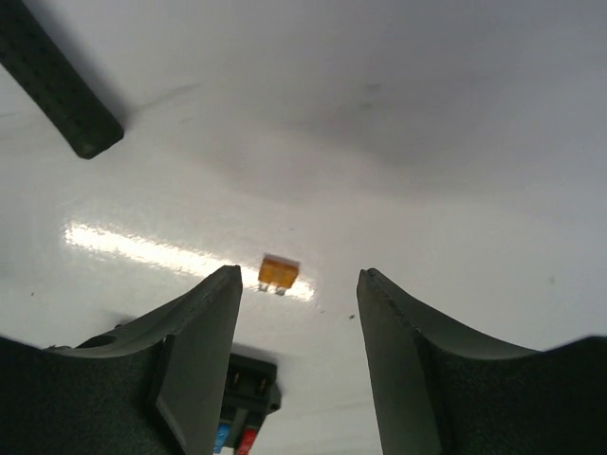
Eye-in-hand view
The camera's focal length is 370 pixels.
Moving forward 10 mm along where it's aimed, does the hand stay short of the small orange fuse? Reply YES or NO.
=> YES
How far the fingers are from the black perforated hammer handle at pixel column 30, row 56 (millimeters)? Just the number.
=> 124
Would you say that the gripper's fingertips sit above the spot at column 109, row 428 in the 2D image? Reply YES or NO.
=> YES
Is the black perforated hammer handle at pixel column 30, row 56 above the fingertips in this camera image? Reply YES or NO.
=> YES
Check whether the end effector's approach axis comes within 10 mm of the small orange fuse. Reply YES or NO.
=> NO
